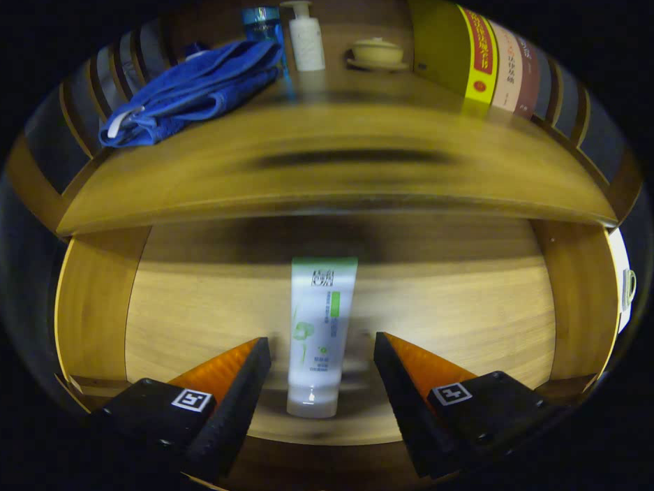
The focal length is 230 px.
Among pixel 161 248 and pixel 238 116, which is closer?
pixel 238 116

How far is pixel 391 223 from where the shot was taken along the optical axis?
204 mm

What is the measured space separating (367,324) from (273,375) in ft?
0.29

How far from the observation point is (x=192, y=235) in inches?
8.45

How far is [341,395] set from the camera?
0.437ft

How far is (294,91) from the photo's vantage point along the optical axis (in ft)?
0.51

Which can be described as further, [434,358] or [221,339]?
[221,339]

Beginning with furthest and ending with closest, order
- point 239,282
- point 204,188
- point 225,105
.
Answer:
point 239,282
point 225,105
point 204,188

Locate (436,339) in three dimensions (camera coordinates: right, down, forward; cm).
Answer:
(8.8, 8.5, 14.9)

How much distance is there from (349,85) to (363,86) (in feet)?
0.04

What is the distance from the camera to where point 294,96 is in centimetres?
14.6

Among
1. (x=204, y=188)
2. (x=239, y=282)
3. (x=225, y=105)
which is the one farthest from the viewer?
(x=239, y=282)

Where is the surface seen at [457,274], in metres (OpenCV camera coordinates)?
(0.116, 0.029, 0.175)

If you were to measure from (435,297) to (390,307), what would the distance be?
1.58 inches

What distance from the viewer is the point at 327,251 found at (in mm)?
193

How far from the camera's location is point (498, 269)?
17.1 cm

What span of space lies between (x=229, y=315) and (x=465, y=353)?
0.670 ft

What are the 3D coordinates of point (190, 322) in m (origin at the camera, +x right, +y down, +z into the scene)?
(-0.124, 0.081, 0.167)

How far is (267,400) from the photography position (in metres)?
0.13

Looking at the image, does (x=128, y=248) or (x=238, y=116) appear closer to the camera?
(x=238, y=116)

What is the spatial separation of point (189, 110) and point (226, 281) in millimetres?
183

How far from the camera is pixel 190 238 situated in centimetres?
21.3

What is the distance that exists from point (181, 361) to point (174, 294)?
0.255 feet
